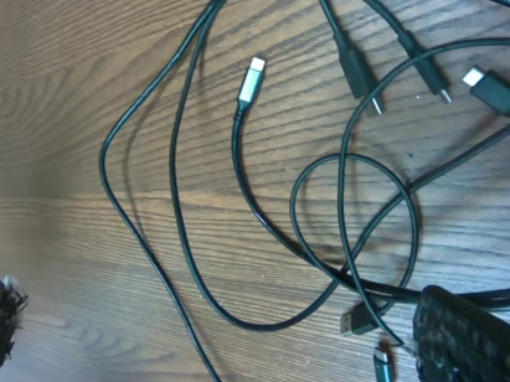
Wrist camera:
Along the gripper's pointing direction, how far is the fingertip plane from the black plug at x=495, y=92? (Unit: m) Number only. 0.105
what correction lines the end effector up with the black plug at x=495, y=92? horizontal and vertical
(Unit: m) right by 0.124, up by 0.023
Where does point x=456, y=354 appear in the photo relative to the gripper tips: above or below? below
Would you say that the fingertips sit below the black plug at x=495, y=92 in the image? yes
